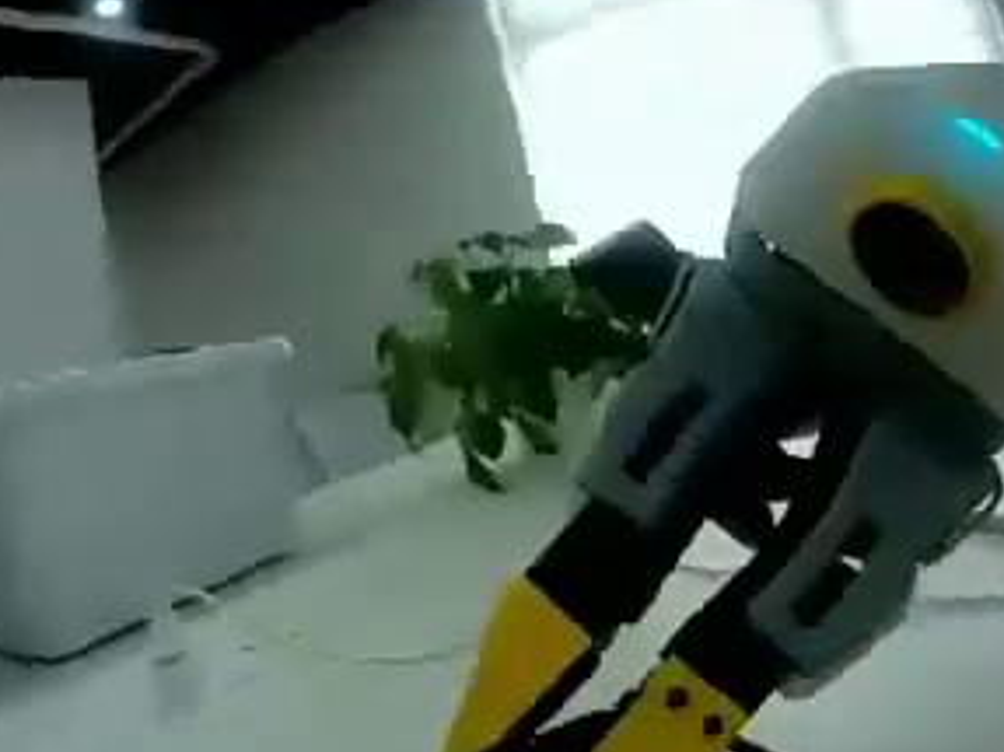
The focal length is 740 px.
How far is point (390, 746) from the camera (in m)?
0.336
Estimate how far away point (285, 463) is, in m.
0.815
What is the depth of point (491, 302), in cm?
96.6
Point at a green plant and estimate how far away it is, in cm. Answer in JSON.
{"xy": [512, 334], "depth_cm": 86.4}
